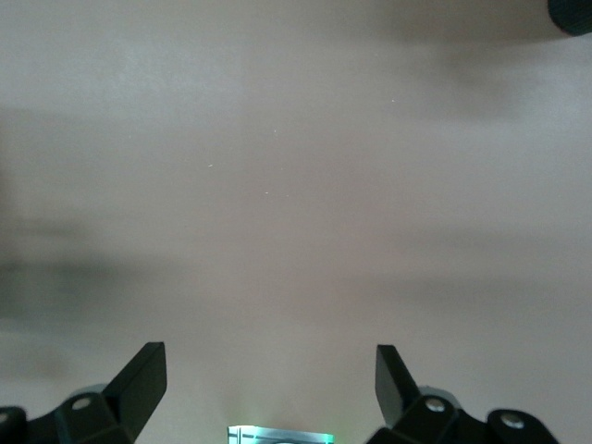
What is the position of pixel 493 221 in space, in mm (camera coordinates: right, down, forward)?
(299, -3, 545)

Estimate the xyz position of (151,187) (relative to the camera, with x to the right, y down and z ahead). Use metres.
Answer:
(-0.232, -0.057, 0.563)

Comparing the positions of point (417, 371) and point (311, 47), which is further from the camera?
point (417, 371)

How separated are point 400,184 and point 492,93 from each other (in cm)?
17.7

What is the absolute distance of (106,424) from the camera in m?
0.101

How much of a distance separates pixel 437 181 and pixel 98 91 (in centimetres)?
52.7

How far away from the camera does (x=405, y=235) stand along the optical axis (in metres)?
0.558

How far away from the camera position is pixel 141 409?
12.8 centimetres

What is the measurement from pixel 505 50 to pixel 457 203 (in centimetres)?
22.0

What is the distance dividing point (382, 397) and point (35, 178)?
2.111 ft

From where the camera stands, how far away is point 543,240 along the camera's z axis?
547 mm

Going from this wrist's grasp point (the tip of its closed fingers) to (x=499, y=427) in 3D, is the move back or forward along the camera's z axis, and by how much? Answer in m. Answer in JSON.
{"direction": "back", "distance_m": 0.070}

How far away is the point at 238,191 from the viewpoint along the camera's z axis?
556 mm

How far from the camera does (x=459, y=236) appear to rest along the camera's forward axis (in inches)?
21.78

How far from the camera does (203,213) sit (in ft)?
1.864

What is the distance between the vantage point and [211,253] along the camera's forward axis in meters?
0.584

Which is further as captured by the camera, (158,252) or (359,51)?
(158,252)

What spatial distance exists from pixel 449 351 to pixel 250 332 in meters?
0.339

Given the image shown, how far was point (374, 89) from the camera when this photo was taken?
509mm

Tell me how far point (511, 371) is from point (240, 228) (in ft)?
1.696

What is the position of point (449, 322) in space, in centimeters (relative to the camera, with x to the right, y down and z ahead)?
(24.9, 16.4, 58.9)

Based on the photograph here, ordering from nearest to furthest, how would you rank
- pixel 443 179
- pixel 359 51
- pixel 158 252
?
pixel 359 51 < pixel 443 179 < pixel 158 252

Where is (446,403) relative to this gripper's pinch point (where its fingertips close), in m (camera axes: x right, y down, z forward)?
(0.054, -0.007, -0.060)

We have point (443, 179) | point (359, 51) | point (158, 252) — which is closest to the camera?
point (359, 51)

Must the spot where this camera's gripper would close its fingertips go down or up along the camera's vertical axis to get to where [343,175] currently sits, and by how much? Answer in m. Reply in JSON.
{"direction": "up", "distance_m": 0.132}

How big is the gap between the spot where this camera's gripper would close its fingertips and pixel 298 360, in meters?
0.492
